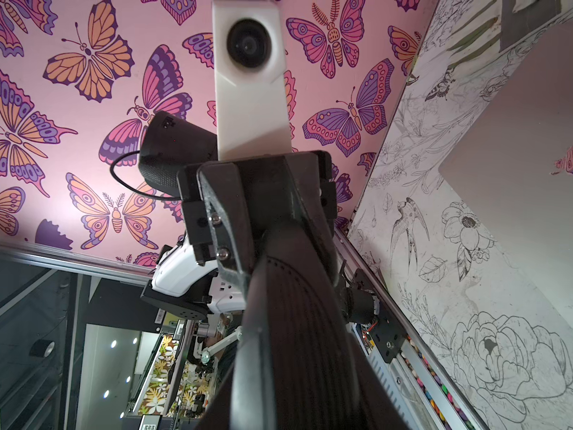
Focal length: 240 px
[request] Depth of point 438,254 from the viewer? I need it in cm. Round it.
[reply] 39
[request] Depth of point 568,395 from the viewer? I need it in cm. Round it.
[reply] 21
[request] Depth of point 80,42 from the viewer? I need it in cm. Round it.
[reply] 58
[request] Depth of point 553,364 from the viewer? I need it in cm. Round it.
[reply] 23
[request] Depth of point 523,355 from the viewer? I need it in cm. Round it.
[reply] 25
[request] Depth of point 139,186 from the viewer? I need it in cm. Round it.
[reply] 70
